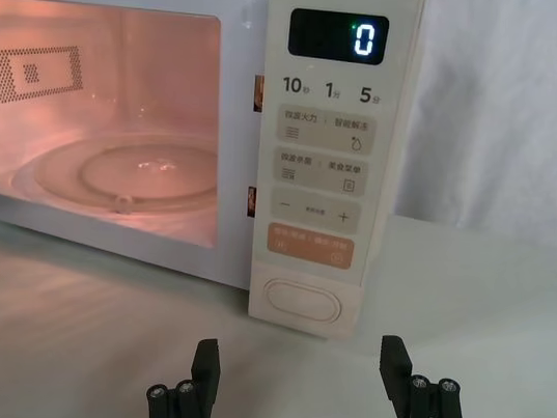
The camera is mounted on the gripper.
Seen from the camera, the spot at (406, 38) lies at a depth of 0.21 metres.
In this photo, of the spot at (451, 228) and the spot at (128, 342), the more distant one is the spot at (451, 228).
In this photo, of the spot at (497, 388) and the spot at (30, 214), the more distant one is the spot at (30, 214).
